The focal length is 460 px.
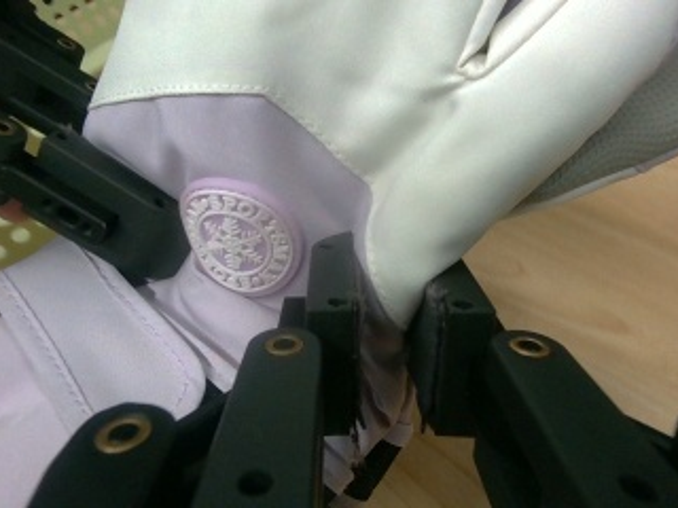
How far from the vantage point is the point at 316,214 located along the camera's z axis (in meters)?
0.094

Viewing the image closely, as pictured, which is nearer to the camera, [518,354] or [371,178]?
[518,354]

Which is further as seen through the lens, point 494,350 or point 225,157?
point 225,157

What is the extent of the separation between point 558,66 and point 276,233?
0.186 ft

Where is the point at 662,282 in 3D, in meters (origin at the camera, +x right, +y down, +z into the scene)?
(0.151, 0.013, 0.215)

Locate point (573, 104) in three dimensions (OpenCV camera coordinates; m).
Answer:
(0.036, -0.023, 0.070)

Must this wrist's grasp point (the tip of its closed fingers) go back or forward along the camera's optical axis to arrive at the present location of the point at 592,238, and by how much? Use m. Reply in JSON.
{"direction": "forward", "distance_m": 0.122}

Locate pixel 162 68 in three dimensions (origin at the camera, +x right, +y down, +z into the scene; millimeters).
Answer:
(-34, -36, 87)

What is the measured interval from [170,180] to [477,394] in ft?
0.240

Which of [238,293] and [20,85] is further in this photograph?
[20,85]

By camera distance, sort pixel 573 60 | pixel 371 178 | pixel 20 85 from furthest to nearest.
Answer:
pixel 20 85 > pixel 371 178 > pixel 573 60

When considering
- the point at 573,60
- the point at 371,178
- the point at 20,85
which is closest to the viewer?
the point at 573,60

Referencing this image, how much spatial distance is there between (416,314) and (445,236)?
18 mm

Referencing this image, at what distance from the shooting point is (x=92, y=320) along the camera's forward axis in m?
0.094

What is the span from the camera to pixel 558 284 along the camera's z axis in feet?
0.727

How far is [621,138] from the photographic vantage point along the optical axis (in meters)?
0.085

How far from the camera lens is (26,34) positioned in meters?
0.134

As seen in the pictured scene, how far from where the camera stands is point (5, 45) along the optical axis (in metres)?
0.123

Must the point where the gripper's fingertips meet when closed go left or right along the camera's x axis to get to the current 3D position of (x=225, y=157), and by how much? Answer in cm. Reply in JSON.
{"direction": "left", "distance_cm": 3.0}

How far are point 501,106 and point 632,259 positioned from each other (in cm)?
19.3

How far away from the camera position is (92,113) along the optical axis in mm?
97

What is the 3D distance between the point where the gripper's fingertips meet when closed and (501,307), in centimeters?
12.9

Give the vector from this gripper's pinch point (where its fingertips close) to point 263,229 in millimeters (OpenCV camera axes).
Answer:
(-23, -11, -20)

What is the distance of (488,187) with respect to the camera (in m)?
0.078

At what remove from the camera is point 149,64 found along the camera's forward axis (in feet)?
0.291

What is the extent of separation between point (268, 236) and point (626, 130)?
0.229 ft
